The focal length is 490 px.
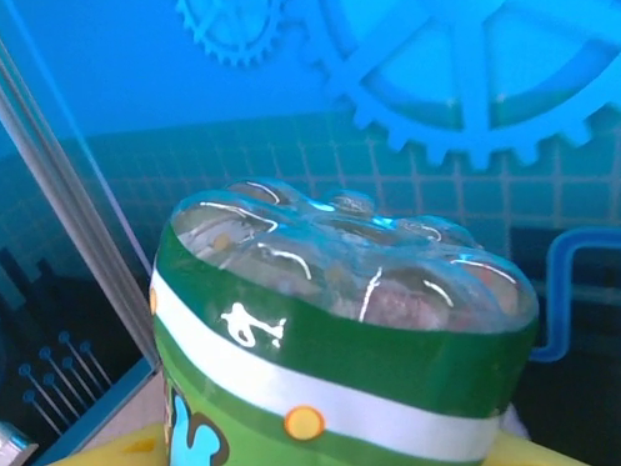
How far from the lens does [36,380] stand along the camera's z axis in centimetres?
72.4

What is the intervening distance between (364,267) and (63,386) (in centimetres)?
84.2

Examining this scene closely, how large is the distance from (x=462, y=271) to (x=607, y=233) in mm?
366

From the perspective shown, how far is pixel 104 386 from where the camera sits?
0.820 m

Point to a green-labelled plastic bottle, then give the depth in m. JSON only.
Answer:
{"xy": [331, 384], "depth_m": 0.052}

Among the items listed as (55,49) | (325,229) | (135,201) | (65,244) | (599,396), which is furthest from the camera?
(65,244)

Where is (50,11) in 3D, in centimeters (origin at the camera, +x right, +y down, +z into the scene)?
(-30.0, -25.5, 56.7)

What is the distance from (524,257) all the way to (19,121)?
0.662 m

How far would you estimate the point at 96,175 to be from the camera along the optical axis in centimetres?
70.2

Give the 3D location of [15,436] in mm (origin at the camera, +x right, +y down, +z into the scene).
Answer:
(-159, 110, 250)

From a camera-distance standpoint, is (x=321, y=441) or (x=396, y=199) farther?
(x=396, y=199)

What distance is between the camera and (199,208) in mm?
77

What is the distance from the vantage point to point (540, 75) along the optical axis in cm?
34.4

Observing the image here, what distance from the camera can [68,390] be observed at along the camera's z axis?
76.6 cm

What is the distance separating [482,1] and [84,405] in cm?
80.4

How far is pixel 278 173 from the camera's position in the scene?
0.519 m

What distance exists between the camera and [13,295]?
69.0 cm

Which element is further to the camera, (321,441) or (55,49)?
(55,49)
